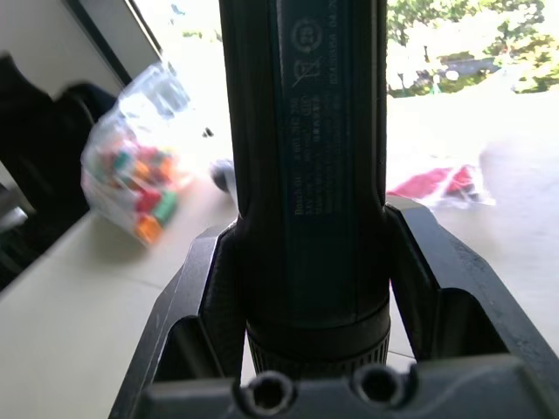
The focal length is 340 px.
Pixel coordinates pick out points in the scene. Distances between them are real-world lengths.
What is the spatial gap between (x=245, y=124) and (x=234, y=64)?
0.038 ft

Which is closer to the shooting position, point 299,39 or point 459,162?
point 299,39

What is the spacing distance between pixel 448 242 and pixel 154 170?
58.5cm

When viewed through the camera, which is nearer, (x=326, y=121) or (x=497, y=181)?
(x=326, y=121)

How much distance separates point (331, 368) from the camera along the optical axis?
0.080 meters

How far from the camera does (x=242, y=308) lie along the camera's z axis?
8.1 cm

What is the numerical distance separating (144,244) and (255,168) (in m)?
0.469

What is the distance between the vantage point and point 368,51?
6.3 centimetres

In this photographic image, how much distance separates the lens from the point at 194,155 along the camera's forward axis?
2.072 feet

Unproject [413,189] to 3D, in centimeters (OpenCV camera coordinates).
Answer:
(14.0, -1.8, 36.0)

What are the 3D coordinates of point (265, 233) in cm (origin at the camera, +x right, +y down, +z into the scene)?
(-0.3, 0.6, 7.2)

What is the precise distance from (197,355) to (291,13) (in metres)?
0.063

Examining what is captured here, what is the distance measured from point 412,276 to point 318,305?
0.021 meters

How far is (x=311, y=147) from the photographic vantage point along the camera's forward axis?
6.5 centimetres

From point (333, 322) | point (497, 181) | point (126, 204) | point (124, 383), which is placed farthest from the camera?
point (126, 204)

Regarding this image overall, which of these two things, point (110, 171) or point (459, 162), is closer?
point (459, 162)

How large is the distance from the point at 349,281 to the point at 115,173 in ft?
1.799

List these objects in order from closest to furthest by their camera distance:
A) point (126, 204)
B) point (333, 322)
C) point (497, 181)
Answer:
point (333, 322)
point (497, 181)
point (126, 204)

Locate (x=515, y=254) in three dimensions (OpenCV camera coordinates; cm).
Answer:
(19.5, 3.9, 28.1)

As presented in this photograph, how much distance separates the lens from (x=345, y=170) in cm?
6.7

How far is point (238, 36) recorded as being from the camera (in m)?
0.064

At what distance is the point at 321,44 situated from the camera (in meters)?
0.061

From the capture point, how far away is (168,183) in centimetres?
58.1
